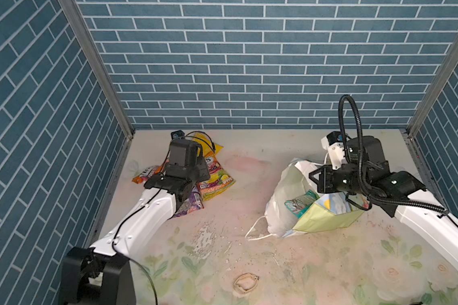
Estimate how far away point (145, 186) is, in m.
0.619
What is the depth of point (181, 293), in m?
0.833
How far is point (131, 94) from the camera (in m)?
1.151
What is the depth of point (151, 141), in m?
1.241
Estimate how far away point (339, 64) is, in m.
1.056
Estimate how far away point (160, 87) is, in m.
1.124
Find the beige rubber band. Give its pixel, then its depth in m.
(239, 290), 0.820 m
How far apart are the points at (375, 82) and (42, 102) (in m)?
1.062
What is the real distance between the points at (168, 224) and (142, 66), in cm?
56.5
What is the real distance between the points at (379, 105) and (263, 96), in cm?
46.0
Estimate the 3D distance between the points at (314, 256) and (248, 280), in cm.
21.3
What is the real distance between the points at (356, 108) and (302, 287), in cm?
54.1
